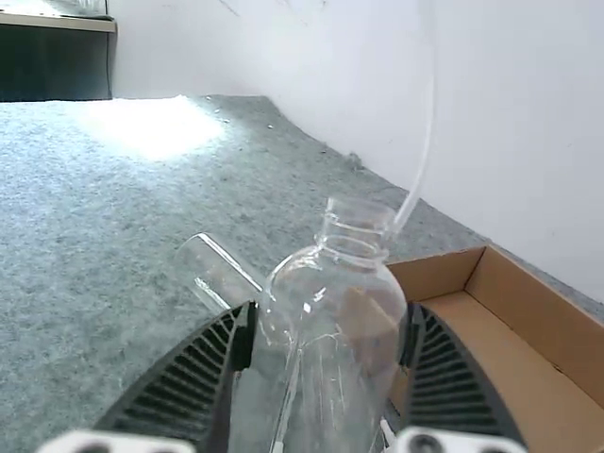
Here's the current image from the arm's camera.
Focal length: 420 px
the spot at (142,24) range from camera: 41.6 in
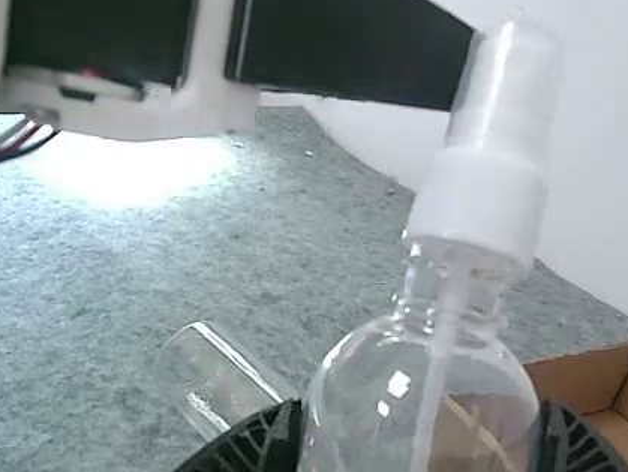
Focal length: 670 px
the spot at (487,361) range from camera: 4.4 in
